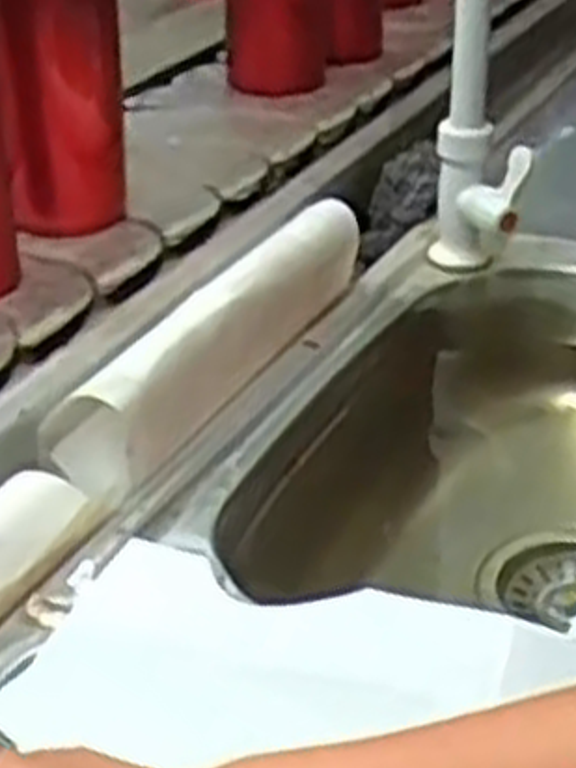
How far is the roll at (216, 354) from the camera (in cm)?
77.3
